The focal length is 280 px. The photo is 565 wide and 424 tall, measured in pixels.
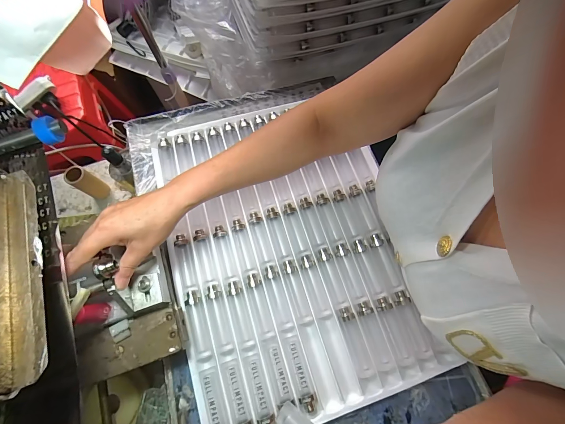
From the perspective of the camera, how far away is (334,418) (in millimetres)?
337

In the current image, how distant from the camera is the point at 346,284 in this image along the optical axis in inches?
15.41

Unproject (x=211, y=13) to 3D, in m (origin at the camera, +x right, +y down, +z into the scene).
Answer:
(-0.144, -0.401, 0.571)

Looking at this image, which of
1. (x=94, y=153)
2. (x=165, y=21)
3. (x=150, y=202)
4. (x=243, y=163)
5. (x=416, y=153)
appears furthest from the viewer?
(x=165, y=21)

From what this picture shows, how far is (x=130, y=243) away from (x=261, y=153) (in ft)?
0.56

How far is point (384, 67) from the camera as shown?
27.0 centimetres

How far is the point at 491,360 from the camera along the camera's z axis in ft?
0.81

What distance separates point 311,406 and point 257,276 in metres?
0.17

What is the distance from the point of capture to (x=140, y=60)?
3.249 feet

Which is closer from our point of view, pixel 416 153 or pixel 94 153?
pixel 416 153

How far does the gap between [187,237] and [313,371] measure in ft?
0.83

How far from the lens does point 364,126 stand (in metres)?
0.31

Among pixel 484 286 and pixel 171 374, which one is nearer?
pixel 484 286

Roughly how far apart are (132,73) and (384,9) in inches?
34.25

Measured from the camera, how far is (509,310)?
0.22 metres

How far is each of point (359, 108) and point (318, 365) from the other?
1.053 ft

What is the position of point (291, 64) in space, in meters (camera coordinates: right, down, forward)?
(0.019, -0.304, 0.580)

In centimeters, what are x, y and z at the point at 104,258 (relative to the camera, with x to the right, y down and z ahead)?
(-18.9, 5.0, 29.9)

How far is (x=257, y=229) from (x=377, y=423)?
0.29m

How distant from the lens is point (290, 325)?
0.37 meters

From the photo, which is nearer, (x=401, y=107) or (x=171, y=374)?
(x=401, y=107)

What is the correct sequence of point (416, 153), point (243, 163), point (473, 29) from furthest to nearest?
1. point (243, 163)
2. point (416, 153)
3. point (473, 29)

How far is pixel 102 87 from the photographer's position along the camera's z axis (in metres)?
0.92
